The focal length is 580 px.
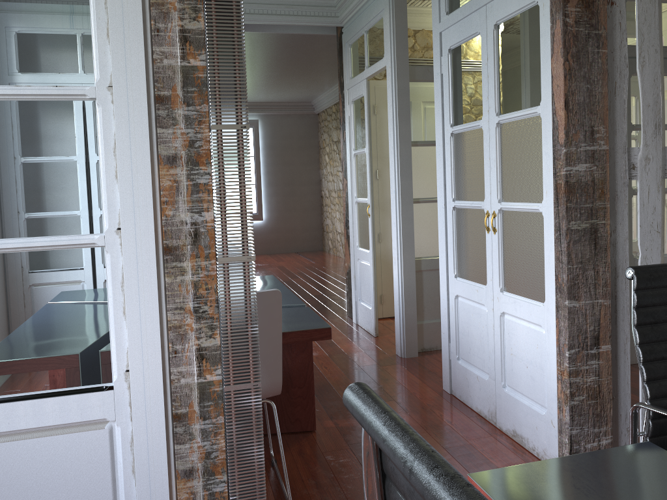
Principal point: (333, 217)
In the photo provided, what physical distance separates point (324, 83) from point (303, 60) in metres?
1.77

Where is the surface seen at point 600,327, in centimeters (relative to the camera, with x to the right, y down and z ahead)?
(94, 39, 202)

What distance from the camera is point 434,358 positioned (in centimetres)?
426

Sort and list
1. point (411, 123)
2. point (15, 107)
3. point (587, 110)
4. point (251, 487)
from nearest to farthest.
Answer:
point (15, 107), point (251, 487), point (587, 110), point (411, 123)

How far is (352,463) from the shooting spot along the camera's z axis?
270 centimetres

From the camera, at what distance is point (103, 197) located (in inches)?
66.9

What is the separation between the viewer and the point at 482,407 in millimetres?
3161

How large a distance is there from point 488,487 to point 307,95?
32.8ft

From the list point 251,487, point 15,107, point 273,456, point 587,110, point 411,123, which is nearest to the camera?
point 15,107

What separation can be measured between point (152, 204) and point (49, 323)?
454 mm

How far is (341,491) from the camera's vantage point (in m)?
2.45

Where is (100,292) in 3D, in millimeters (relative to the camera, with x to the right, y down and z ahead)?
(-691, 222, 1712)

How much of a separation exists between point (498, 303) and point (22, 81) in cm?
231

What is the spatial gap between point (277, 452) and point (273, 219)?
8.85 metres

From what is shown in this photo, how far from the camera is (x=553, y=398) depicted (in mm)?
2537

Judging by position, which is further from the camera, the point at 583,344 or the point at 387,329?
the point at 387,329

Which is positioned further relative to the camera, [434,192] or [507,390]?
[434,192]

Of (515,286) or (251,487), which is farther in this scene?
(515,286)

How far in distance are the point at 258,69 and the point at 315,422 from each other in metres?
6.10

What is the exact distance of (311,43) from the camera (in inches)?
270

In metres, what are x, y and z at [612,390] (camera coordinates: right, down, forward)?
(1.01, 0.63, 2.09)

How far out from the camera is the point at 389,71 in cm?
423

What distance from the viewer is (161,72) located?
169cm
